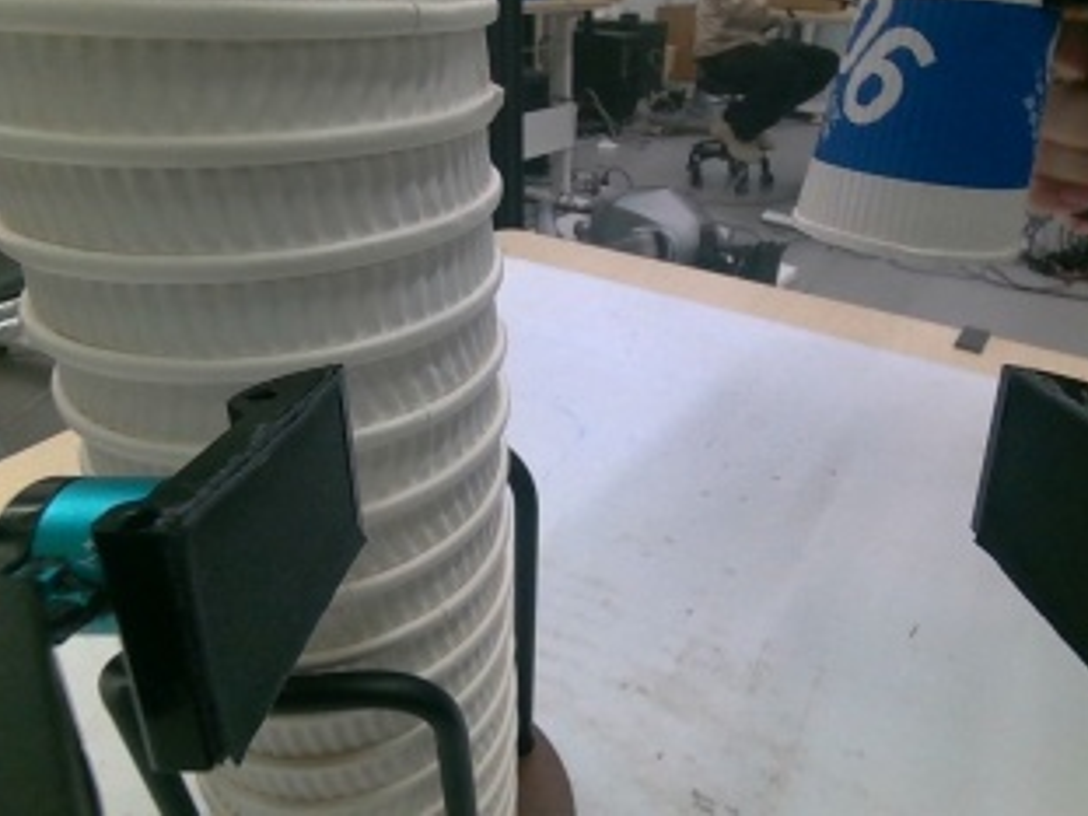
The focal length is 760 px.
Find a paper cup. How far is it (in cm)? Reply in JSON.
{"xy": [925, 152], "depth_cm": 23.4}
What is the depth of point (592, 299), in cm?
60.2
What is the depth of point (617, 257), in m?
0.720
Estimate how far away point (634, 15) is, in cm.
371.9
